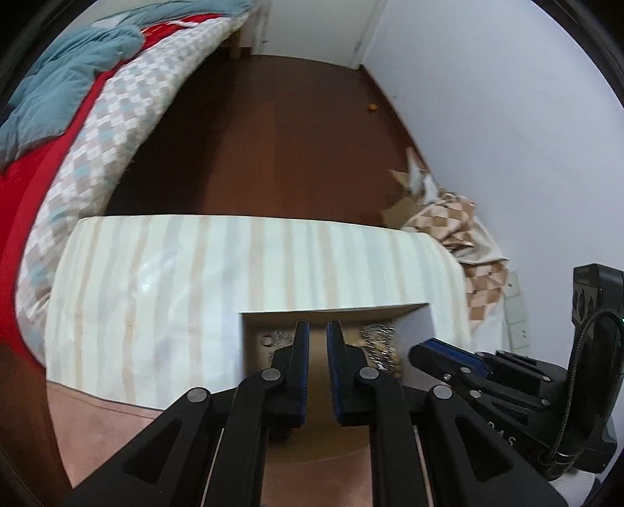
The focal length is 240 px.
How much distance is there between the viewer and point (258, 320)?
19.8cm

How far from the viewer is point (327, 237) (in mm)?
294

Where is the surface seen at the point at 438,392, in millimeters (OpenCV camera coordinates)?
(42, 43, 64)

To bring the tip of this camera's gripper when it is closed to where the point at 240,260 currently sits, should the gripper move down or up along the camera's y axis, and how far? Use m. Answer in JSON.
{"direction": "up", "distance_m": 0.039}

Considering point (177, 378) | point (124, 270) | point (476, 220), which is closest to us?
point (177, 378)

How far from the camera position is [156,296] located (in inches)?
8.48

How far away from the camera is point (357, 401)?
69mm

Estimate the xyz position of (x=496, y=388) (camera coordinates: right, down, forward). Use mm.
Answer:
(106, 72, 94)

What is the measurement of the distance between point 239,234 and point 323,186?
720 mm

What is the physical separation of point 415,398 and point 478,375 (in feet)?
0.30

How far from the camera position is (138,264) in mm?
221

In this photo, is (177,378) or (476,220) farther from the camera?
(476,220)

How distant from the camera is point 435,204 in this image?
2.180ft

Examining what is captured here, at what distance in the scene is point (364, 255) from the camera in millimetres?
296

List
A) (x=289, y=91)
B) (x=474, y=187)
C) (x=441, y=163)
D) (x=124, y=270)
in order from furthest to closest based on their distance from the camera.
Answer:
(x=289, y=91) > (x=441, y=163) > (x=474, y=187) > (x=124, y=270)

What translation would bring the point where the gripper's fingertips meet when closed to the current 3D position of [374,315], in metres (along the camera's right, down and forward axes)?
(0.061, 0.017, 0.101)

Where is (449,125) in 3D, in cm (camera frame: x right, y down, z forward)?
(63.0, -64.7, 84.3)

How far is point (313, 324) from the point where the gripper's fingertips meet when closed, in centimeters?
11.6

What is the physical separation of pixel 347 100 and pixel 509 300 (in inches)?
56.45

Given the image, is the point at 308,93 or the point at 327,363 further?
the point at 308,93

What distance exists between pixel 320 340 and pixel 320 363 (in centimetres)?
2.4

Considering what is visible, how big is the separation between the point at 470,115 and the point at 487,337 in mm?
882

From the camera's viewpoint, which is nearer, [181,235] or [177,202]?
[181,235]

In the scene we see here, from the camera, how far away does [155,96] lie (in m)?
0.35

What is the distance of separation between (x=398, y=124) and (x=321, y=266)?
4.542ft

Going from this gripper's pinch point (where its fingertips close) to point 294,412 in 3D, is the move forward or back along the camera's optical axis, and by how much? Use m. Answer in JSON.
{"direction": "back", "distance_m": 0.067}

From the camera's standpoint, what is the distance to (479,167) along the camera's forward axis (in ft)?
2.40
